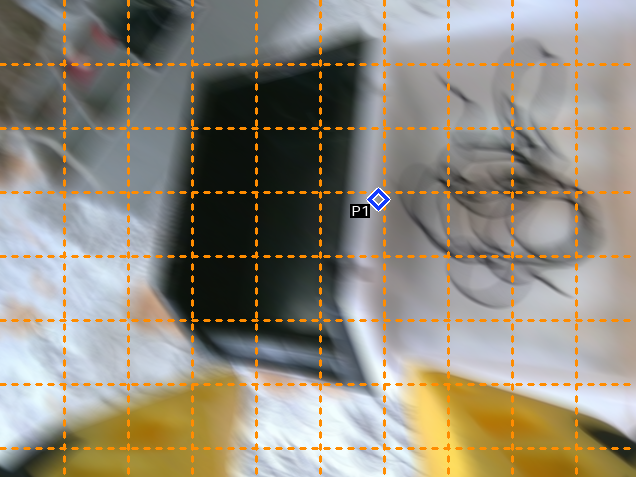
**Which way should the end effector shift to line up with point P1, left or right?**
right

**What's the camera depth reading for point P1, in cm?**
17.5 centimetres

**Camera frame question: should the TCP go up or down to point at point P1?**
up

